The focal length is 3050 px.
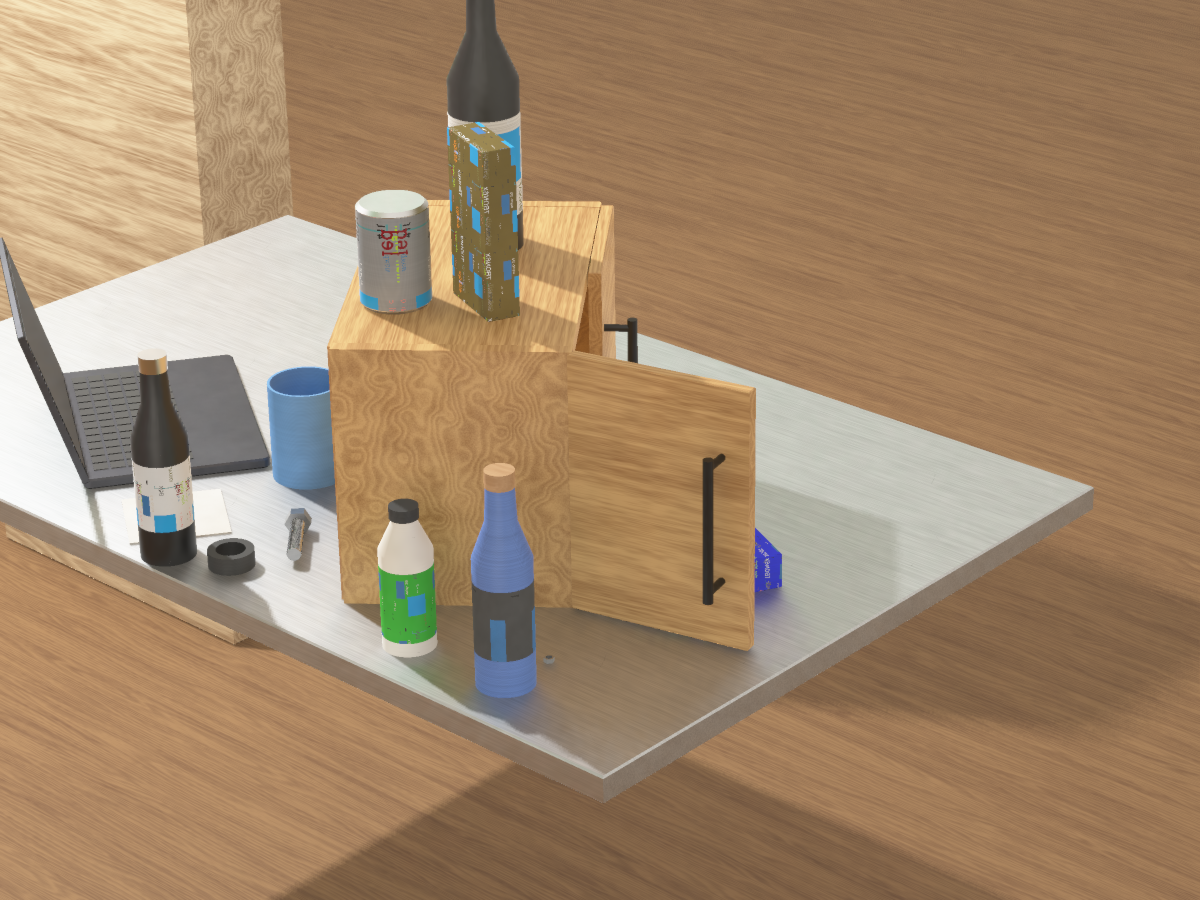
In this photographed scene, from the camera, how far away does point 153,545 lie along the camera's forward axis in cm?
320.4

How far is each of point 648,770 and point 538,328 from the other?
0.474 meters

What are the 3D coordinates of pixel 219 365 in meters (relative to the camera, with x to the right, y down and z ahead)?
(-0.457, -0.101, 3.660)

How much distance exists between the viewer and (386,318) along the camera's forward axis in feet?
10.107

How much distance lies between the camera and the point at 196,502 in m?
3.345

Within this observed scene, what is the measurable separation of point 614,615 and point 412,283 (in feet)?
1.289

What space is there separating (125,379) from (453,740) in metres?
0.908

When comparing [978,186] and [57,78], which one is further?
[978,186]

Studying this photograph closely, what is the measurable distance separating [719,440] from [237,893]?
4.294 ft

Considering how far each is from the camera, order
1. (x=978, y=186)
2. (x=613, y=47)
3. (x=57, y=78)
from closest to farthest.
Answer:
(x=57, y=78) < (x=978, y=186) < (x=613, y=47)

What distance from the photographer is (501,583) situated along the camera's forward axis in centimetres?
289.7

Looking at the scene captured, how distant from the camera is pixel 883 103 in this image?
6.763 meters

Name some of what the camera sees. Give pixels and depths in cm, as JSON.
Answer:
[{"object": "can", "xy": [393, 251], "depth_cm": 305.6}]

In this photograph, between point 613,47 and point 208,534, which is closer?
point 208,534

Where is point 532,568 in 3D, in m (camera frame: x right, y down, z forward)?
(-0.065, 0.113, 2.917)

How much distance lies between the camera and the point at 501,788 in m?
4.179

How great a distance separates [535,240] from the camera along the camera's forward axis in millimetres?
3270

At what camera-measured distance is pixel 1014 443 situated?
5155 millimetres
